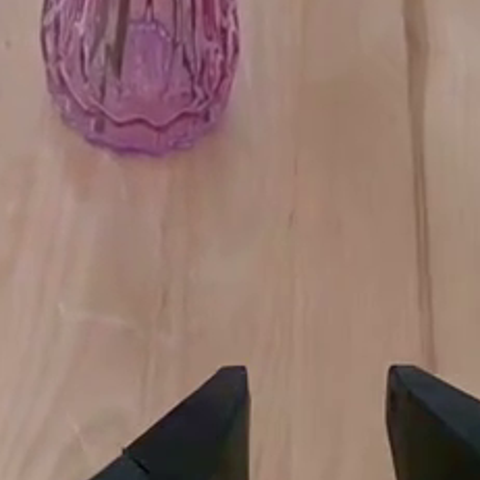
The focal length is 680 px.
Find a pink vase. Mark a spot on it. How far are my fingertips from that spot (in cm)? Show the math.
Where the fingertips would meet: pixel (317, 407), depth ~ 11.0 cm
Pink vase: pixel (140, 23), depth ~ 20.4 cm
Ahead = object depth - fingertip depth = 20.4 - 11.0 = 9.4 cm
Right of the fingertips ~ -4.5 cm
Down from the fingertips ~ -10.0 cm
Distance = sqrt(ahead**2 + right**2 + down**2) = sqrt(9.4**2 + (-4.5)**2 + (-10.0)**2) = 14.4 cm
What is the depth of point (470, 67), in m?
0.30
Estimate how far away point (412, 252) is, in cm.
25.5
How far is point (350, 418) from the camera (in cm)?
22.6
